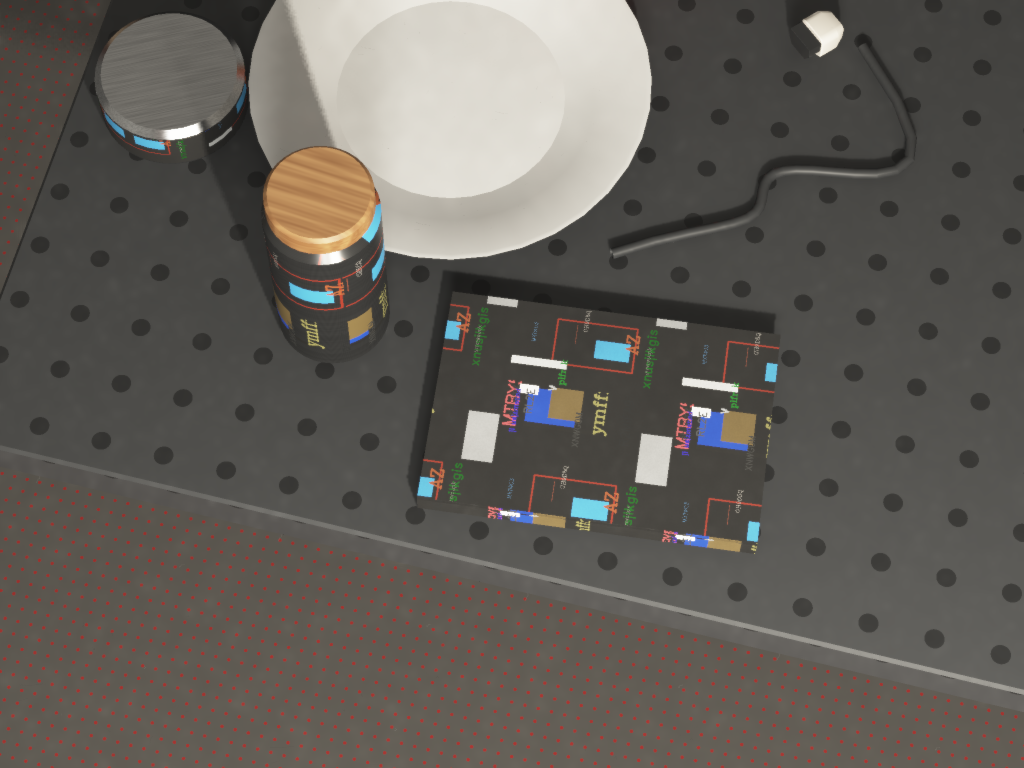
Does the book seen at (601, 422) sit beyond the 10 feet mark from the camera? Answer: No.
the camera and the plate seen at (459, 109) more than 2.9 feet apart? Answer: Yes.
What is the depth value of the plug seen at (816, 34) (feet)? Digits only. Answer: 4.9
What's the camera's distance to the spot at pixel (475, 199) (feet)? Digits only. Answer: 4.8
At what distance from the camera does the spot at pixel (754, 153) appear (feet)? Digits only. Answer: 4.8
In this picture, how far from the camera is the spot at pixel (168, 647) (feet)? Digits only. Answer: 6.7
